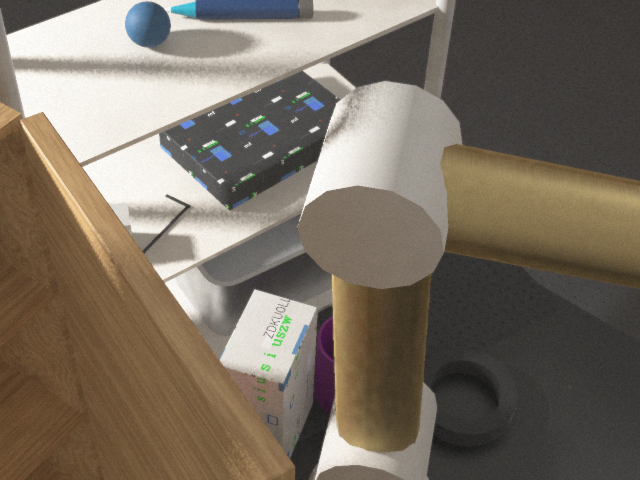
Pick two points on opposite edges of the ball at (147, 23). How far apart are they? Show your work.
Real span ≈ 3.8 cm
Edges: (131, 8), (164, 40)
Apparent span = √((164 - 131)² + (40 - 8)²) = 46 px
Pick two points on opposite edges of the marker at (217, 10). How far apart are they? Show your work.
Real span ≈ 13.2 cm
Edges: (166, 10), (312, 10)
Apparent span = 312 - 166 = 146 px
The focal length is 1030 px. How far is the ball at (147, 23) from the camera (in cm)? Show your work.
Depth = focal length · real span / apparent span = 1030 · 3.8 / 46 = 85.1 cm
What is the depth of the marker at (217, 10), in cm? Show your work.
Depth = focal length · real span / apparent span = 1030 · 13.2 / 146 = 93.1 cm
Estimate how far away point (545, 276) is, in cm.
234.2
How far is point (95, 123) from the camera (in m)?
0.85
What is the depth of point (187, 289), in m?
1.18
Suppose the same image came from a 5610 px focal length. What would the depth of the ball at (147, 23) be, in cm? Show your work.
Depth = focal length · real span / apparent span = 5610 · 3.8 / 46 = 463.4 cm
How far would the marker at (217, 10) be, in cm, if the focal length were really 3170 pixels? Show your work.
Depth = focal length · real span / apparent span = 3170 · 13.2 / 146 = 286.6 cm
